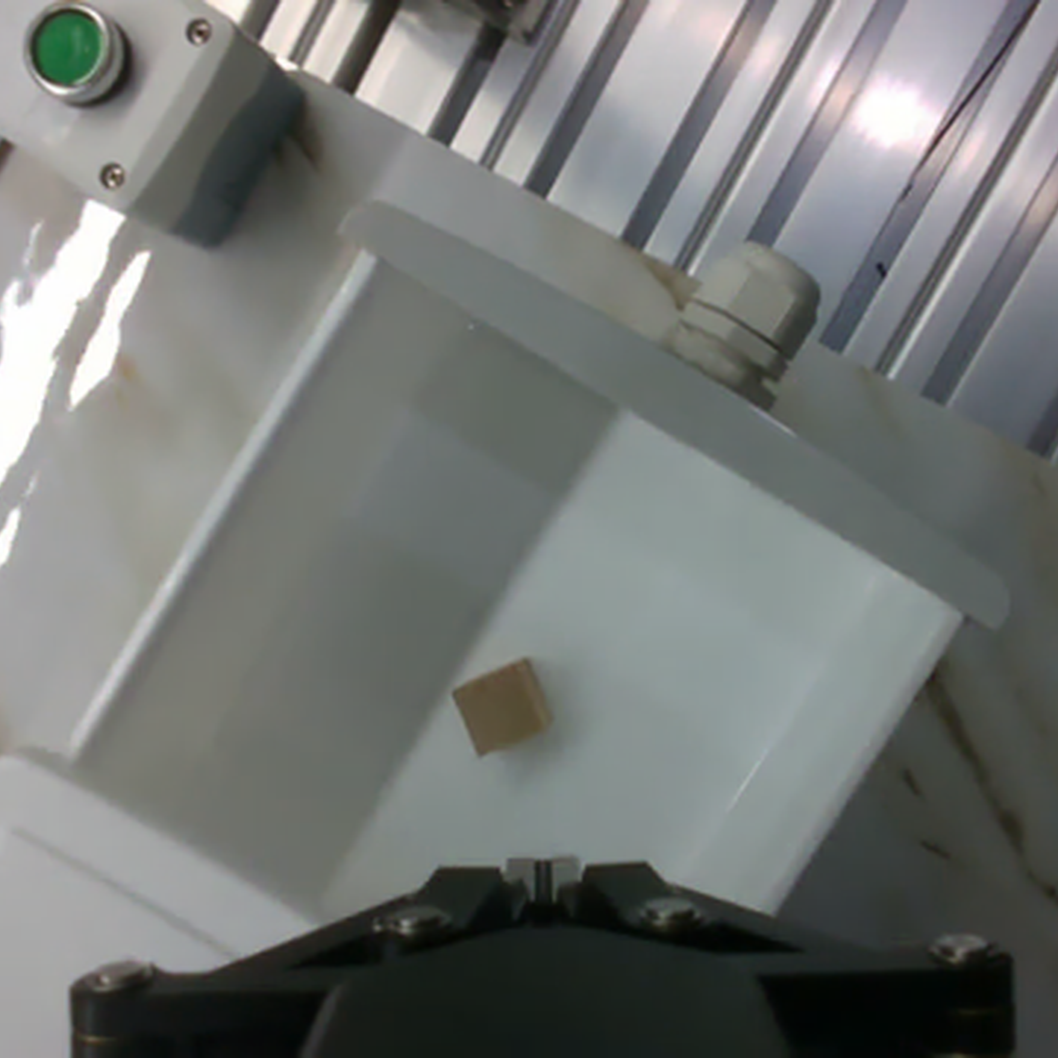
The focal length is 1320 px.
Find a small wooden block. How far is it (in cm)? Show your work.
Pixel: (504, 700)
Endpoints: (467, 722), (543, 691)
Span in pixels = √((543 − 467)² + (722 − 691)²) = 82 px
Actual span ≈ 2.2 cm
Distance = focal length × actual span ÷ span in pixels = 1320 × 2.2 ÷ 82 = 35.4 cm
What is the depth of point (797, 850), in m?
0.283
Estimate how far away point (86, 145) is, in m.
0.415
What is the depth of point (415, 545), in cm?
37.4
